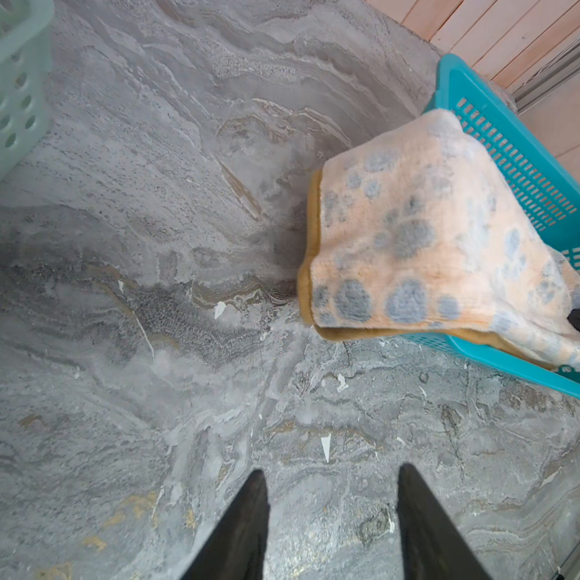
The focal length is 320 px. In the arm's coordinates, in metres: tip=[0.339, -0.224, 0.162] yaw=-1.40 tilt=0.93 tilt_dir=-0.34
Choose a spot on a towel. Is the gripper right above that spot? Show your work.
Towel: at (427, 250)
Spot straight below the gripper: (204, 445)
Gap right in the picture ~ 0.092 m
Gap up in the picture ~ 0.106 m
Picture right, in the arm's axes = (cos(yaw), sin(yaw)) = (cos(-1.40), sin(-1.40)) = (0.170, -0.985)
Picture up, in the arm's axes = (-sin(yaw), cos(yaw)) = (0.985, 0.170)
Move = gap right * picture right + gap up * picture up = 0.092 * (0.170, -0.985) + 0.106 * (0.985, 0.170) = (0.120, -0.073) m
Target = tip + move = (0.339, -0.224) + (0.120, -0.073) = (0.459, -0.297) m
Length of the move = sqrt(0.120**2 + (-0.073)**2) = 0.140 m
Lined up (within 0.02 m)? 0.140 >= 0.02, so no
